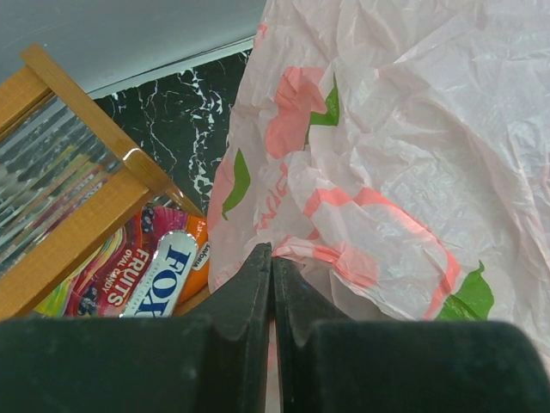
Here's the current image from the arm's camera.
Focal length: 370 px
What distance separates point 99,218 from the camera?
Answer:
about 0.181 meters
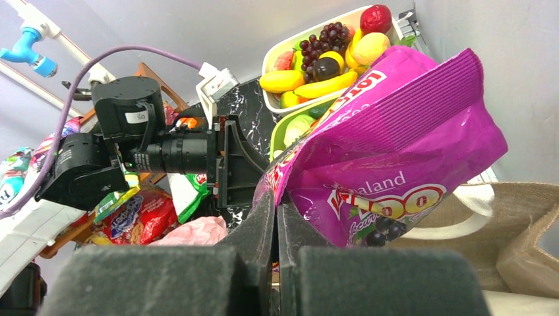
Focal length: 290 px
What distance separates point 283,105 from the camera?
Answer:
about 0.733 meters
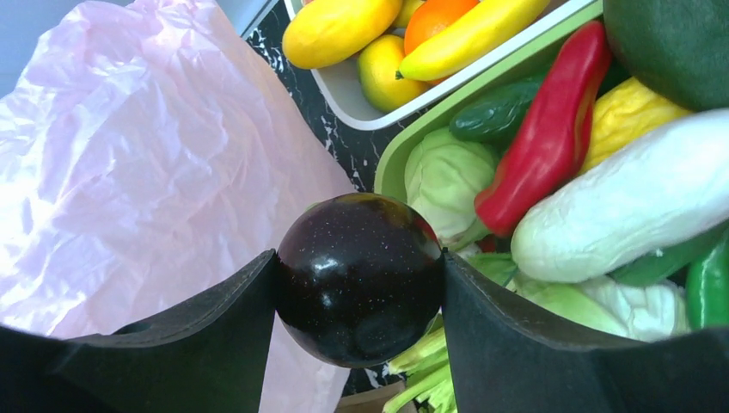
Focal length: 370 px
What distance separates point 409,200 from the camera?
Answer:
about 0.320 meters
